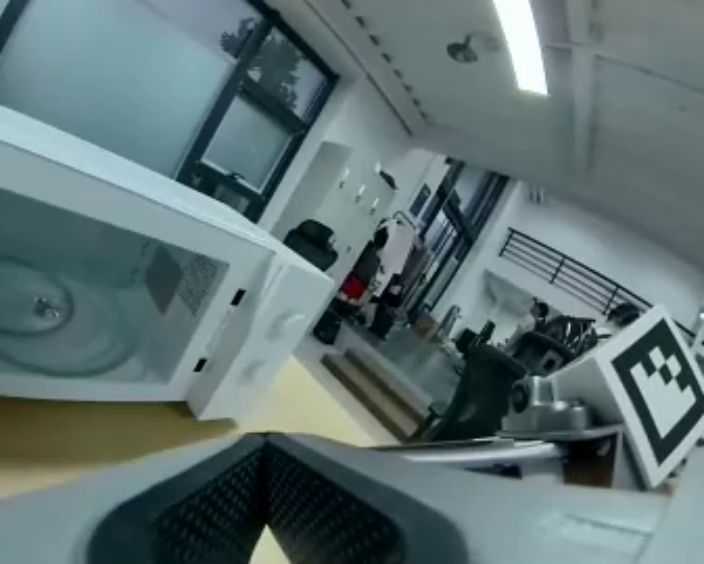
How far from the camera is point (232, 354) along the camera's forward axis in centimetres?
34.8

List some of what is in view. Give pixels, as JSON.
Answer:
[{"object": "glass turntable plate", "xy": [26, 303]}]

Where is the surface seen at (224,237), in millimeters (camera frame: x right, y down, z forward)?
(-122, -45, 286)

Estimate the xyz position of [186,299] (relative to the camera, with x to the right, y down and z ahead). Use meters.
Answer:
(-0.198, 0.022, 0.344)

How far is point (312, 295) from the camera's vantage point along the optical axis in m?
0.386

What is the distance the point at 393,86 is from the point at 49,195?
3.524m

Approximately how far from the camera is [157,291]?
0.383 meters

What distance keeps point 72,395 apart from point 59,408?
25 millimetres

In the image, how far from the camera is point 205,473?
7.3 cm

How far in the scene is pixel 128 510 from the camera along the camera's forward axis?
0.162 feet

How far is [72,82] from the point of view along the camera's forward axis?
4.463ft

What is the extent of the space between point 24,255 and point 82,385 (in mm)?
276

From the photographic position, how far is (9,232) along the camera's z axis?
278 mm

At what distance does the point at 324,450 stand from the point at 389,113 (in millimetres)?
3840

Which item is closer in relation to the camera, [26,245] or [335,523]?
[335,523]

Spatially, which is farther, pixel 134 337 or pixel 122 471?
pixel 134 337

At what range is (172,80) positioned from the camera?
191.3cm
